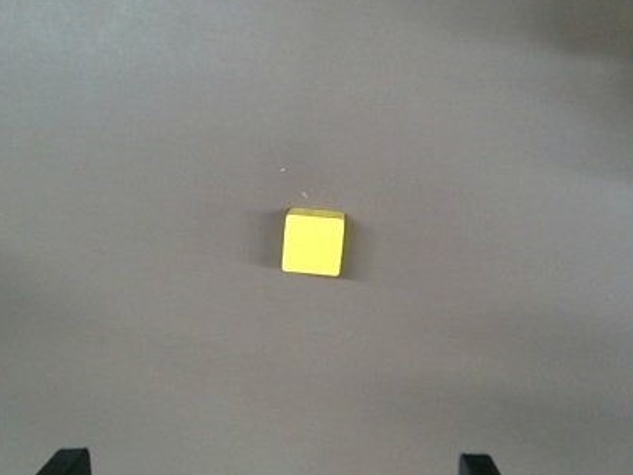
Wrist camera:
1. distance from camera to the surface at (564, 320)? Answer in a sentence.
I'd estimate 57.8 centimetres.
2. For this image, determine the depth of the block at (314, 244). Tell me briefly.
About 52.9 centimetres.
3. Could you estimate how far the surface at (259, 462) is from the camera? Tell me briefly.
Maybe 61.7 centimetres.
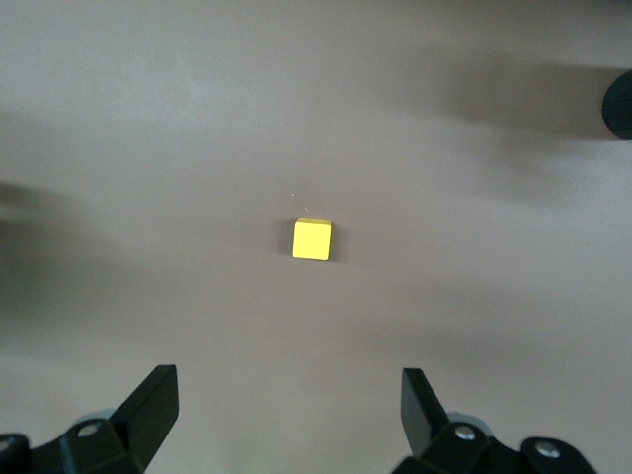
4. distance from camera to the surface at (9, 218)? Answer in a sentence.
I'd estimate 58.7 centimetres.
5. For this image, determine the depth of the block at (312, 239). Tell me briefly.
About 52.9 centimetres.
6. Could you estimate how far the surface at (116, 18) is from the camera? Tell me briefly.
Maybe 53.0 centimetres.
